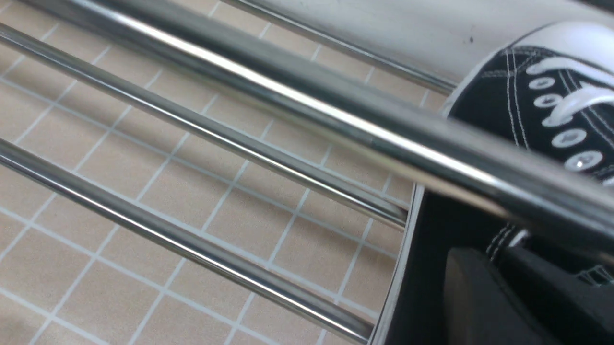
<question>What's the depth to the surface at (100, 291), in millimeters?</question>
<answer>259 mm.</answer>
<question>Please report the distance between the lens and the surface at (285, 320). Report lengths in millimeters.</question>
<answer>261 mm.</answer>
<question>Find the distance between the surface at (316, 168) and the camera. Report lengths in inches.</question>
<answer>12.3 in.</answer>
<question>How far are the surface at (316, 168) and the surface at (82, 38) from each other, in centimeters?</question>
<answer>22.0 cm.</answer>
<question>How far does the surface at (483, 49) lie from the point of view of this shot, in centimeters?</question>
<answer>35.2 cm.</answer>
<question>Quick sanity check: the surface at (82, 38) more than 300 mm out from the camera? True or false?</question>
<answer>True.</answer>
